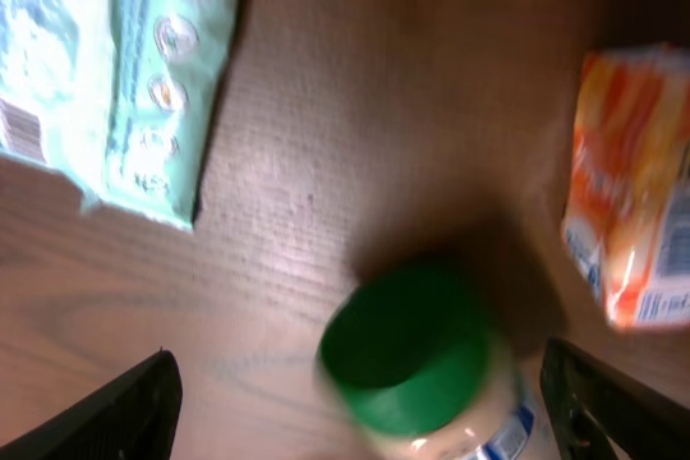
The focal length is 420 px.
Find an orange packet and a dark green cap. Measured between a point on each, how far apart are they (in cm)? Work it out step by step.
Orange packet: at (668, 122), depth ≈ 9.6 cm
Dark green cap: at (404, 350), depth ≈ 13.2 cm
Difference across the image ≈ 8.6 cm
Depth difference = 13.2 − 9.6 = 3.6 cm
Total distance = √(difference across the image² + depth difference²) = √(8.6² + 3.6²) = 9.3 cm
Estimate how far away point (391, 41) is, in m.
0.139
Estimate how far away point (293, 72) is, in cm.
14.6
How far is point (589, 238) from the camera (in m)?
0.134
